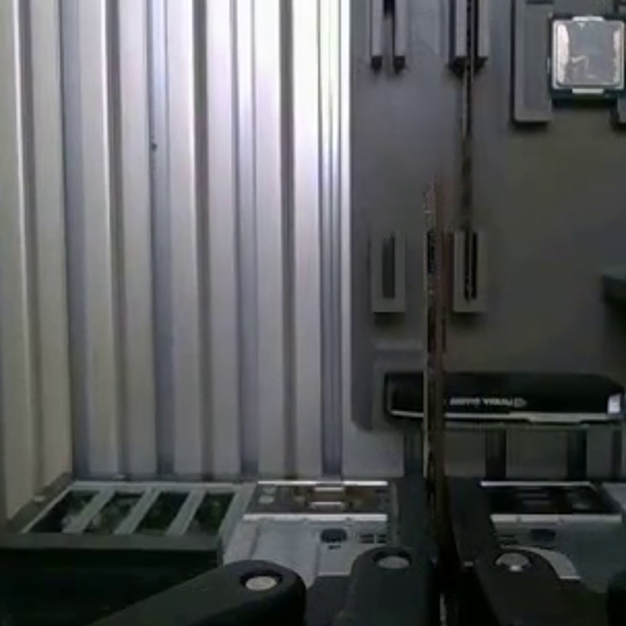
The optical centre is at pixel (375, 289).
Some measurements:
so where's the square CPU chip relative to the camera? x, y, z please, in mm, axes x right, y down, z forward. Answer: [93, -106, 357]
